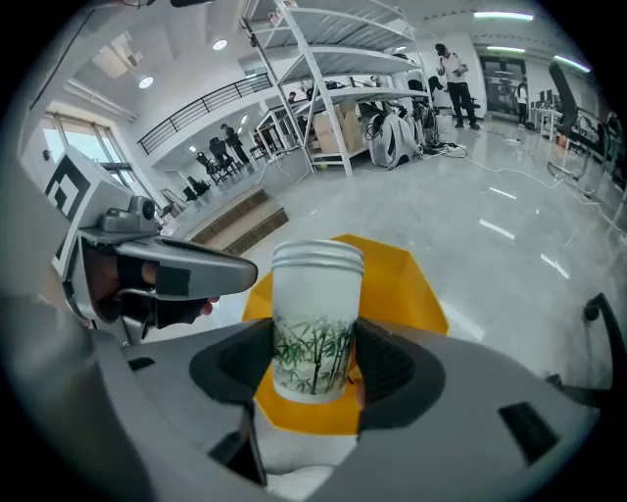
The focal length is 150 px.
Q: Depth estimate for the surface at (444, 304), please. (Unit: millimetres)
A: 307
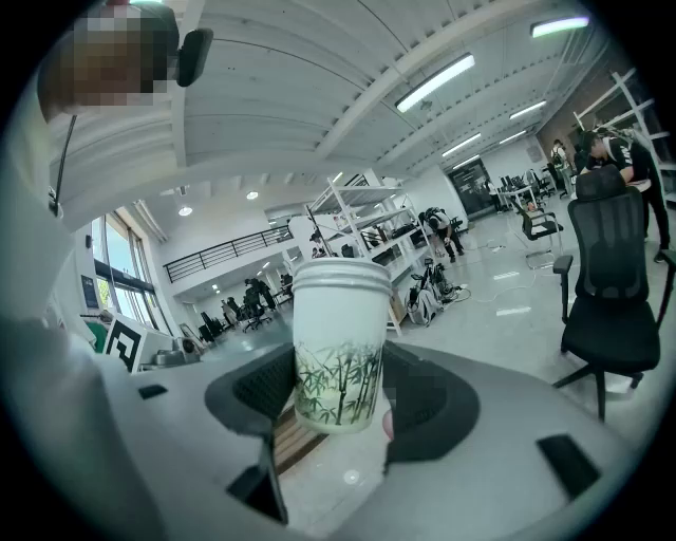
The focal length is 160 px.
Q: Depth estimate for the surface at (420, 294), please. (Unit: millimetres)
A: 1672
